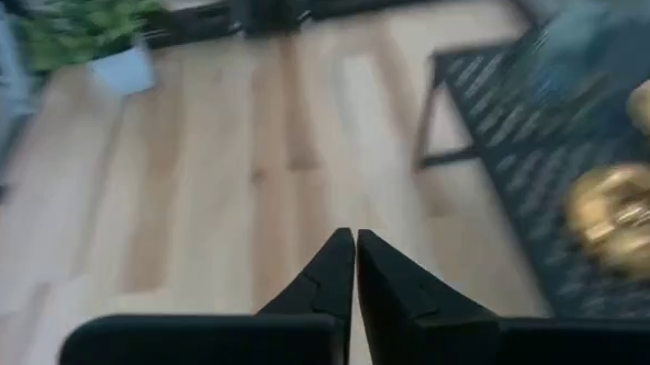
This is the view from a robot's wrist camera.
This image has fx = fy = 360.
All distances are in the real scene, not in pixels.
Measure the straight-line distance from pixel x=118, y=68 to pixel x=475, y=212. Tell me briefly.
~46.6 centimetres

How far away from the viewer does pixel x=475, y=212 sit? Tell me briefly.
About 35.7 centimetres.

Can you tell if pixel x=118, y=68 is more than 100 centimetres away from the camera?
no

Of pixel x=457, y=177 and pixel x=305, y=9, which has the smaller depth? Tell me briefly.
Pixel x=457, y=177, by the look of it.

How far does the camera sit from pixel x=138, y=79? Tell me briefly.
Roughly 48.8 centimetres.

Compute the depth of pixel x=472, y=208 in camera coordinates. Tell me briefly.
Roughly 36.0 centimetres.

Range to pixel x=122, y=231? Tell me briefly.
Depth: 37.7 centimetres.

